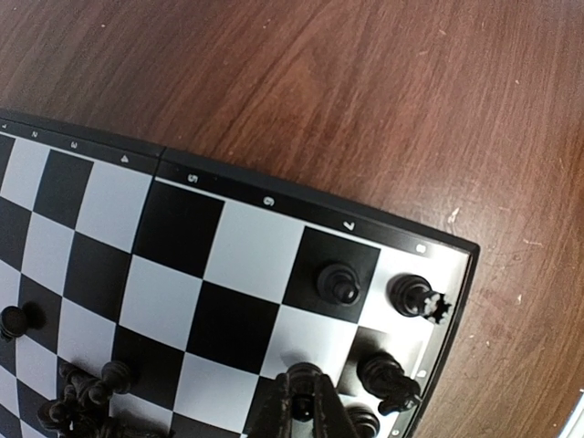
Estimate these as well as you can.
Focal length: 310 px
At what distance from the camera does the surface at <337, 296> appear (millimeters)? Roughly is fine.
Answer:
About 107 mm
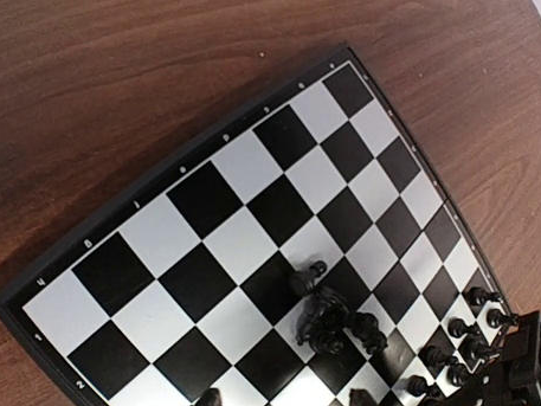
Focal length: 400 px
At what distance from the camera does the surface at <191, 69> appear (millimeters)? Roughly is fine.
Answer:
About 237 mm
